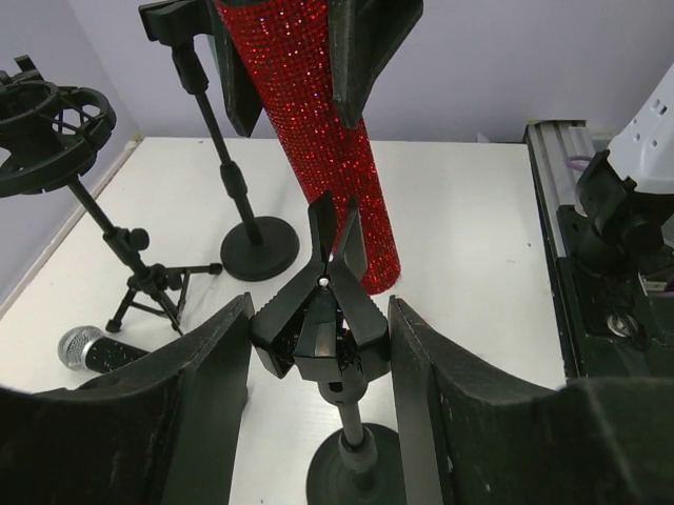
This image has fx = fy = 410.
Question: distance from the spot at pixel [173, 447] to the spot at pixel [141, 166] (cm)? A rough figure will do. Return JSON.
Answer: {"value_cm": 77}

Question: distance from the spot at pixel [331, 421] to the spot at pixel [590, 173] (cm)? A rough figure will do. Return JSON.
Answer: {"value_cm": 37}

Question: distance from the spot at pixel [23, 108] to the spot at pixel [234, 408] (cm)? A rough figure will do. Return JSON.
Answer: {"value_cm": 23}

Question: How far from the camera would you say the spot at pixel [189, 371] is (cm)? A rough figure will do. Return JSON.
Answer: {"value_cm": 8}

